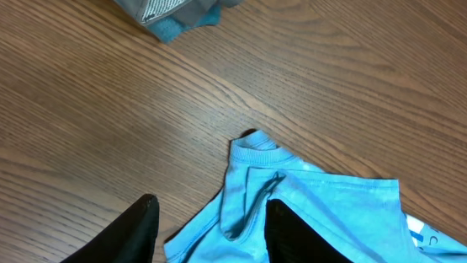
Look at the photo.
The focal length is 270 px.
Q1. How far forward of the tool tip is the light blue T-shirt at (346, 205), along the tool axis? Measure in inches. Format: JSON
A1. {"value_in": 6.7}

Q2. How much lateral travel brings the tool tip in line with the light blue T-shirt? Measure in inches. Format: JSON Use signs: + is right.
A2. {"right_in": 6.2}

